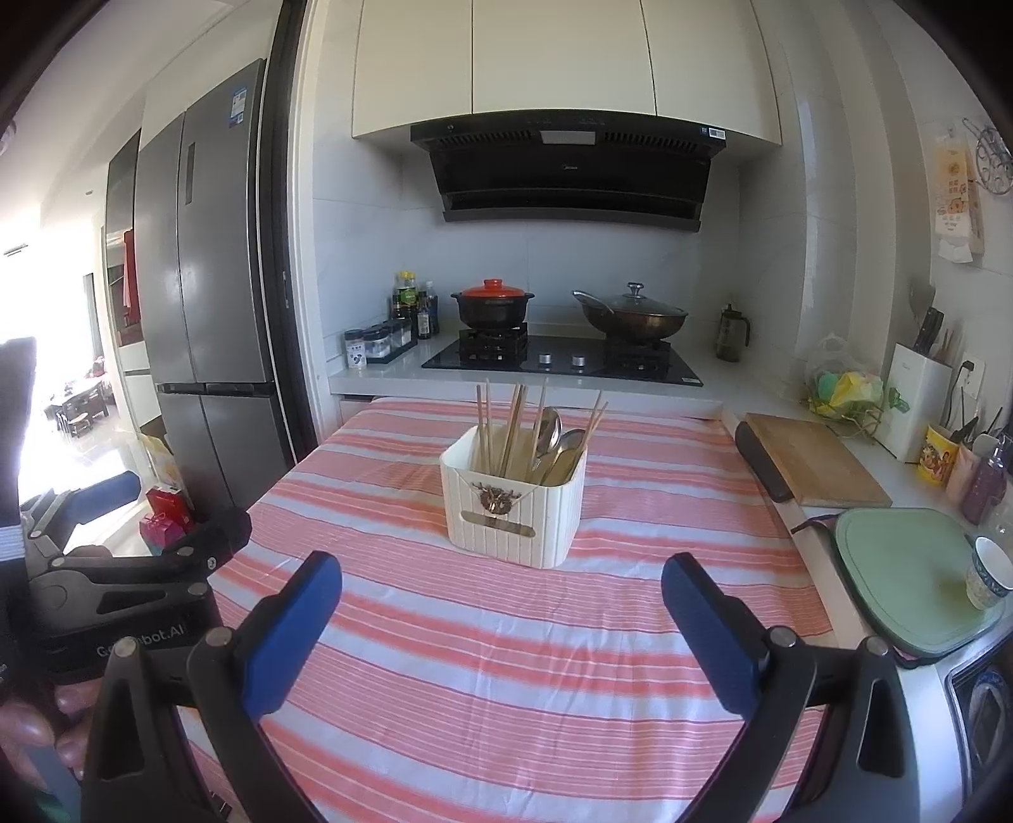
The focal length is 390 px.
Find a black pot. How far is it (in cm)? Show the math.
Pixel: (480, 309)
Edges: (459, 312), (526, 308)
Apparent span = √((526 − 459)² + (312 − 308)²) = 67 px
Actual span ≈ 20.0 cm
Distance from the camera = focal length × actual span ÷ apparent span = 390 × 20.0 ÷ 67 = 116.4 cm
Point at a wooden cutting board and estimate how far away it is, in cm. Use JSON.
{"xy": [817, 467], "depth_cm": 49.6}
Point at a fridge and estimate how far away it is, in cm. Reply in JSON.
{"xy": [202, 318], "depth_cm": 95.1}
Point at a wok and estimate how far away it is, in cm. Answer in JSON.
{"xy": [634, 318], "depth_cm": 94.4}
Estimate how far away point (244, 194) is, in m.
0.74
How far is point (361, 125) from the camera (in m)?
0.83
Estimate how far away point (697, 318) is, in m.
1.25
